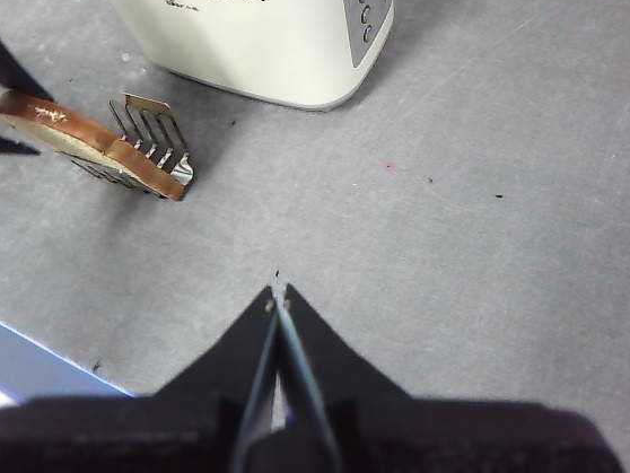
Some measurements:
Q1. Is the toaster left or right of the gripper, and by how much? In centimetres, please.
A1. 0.2 centimeters to the left

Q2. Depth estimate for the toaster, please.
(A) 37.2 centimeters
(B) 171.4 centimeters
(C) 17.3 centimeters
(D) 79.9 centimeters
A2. A

